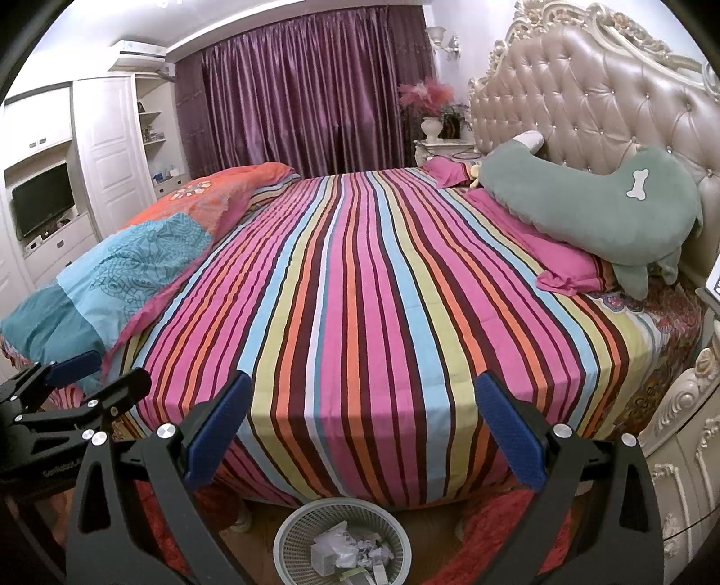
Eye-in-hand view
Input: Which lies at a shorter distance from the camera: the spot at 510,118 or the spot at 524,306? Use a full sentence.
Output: In the comparison between the spot at 510,118 and the spot at 524,306, the closer to the camera is the spot at 524,306.
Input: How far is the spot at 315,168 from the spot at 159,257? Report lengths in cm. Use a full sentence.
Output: The spot at 315,168 and the spot at 159,257 are 252.1 cm apart.
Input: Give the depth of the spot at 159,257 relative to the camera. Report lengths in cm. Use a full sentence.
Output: In this image, the depth of the spot at 159,257 is roughly 59.6 cm.
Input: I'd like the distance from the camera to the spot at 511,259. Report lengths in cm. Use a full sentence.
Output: As far as I can tell, the spot at 511,259 is 55.7 cm from the camera.
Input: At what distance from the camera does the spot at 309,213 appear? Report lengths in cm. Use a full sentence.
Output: The z-distance from the camera to the spot at 309,213 is 96.1 cm.
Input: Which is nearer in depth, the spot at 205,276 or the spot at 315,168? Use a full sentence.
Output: Between the spot at 205,276 and the spot at 315,168, the one more in the foreground is the spot at 205,276.
